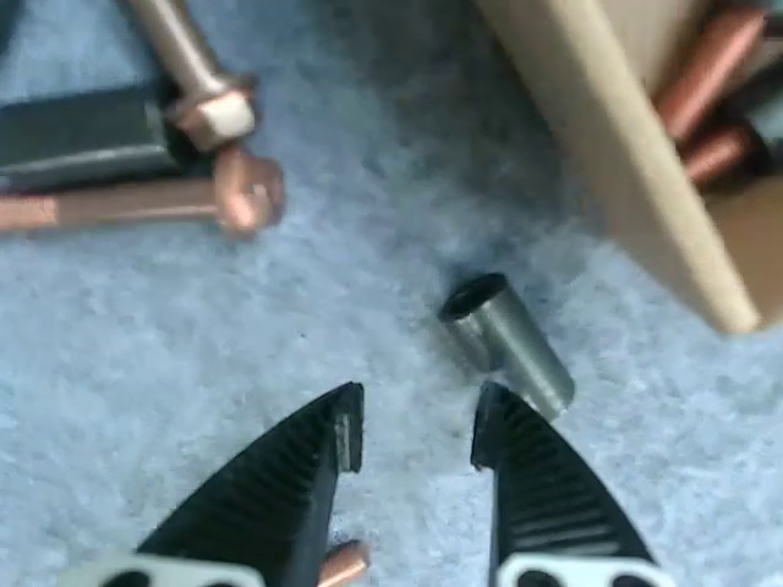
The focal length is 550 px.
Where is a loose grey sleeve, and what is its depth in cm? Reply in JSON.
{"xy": [508, 346], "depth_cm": 12.3}
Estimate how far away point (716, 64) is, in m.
0.103
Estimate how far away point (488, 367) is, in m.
0.127
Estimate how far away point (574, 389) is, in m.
0.132
